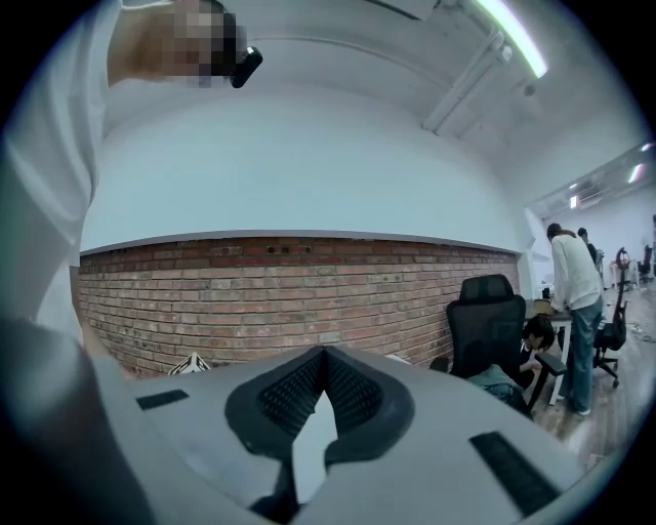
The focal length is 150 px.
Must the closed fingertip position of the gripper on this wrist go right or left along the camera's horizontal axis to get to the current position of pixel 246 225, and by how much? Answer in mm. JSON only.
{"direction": "left", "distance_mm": 355}

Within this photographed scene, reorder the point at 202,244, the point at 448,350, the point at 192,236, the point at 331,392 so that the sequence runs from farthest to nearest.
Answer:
1. the point at 448,350
2. the point at 202,244
3. the point at 192,236
4. the point at 331,392

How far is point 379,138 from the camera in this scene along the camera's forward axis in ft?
3.032

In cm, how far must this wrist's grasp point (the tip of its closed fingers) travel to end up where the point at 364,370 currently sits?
4.3

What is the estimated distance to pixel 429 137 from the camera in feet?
3.651

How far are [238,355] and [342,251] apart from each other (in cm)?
75.3

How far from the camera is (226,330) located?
0.640 metres

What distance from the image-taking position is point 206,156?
2.120 feet

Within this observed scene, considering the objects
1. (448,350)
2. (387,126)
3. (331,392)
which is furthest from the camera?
(387,126)

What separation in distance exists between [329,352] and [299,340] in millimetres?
693

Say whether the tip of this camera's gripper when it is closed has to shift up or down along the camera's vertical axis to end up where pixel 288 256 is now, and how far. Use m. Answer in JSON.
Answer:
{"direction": "up", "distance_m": 0.098}

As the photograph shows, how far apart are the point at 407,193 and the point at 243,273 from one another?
104.9 centimetres

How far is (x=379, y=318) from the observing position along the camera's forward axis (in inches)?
31.79

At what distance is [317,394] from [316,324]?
675mm

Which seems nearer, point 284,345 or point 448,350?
point 284,345

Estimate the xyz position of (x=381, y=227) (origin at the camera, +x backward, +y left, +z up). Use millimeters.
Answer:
(-765, -277, 199)

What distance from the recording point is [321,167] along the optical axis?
76.4cm

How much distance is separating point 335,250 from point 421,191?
72.9 centimetres

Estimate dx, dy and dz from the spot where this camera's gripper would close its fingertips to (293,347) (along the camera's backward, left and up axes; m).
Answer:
(-0.587, 0.160, -0.342)

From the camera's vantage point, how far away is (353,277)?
0.823 m

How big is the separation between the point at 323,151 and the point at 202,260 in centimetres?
90.7

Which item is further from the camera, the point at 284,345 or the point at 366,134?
the point at 366,134

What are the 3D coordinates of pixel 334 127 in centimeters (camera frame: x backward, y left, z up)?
(-85.7, -4.4, 94.8)

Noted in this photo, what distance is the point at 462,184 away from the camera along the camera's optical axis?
106.3cm

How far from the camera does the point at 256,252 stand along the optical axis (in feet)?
2.437

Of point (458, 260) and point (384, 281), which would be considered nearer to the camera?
point (384, 281)

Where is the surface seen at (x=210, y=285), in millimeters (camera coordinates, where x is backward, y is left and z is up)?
(-663, 586, -99)
